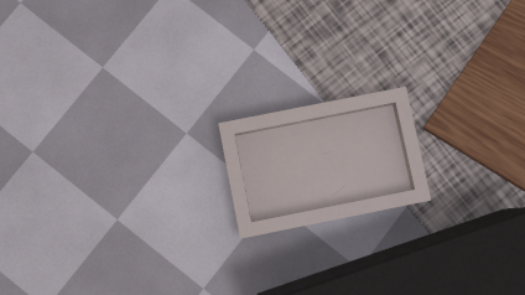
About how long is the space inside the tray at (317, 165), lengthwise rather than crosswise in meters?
approximately 0.07 meters
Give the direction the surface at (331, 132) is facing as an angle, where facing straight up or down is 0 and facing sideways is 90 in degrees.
approximately 0°
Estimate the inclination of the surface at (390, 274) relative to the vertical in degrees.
approximately 90°
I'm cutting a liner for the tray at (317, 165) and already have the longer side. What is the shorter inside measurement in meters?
approximately 0.04 meters
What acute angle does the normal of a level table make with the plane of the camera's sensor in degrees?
approximately 84°
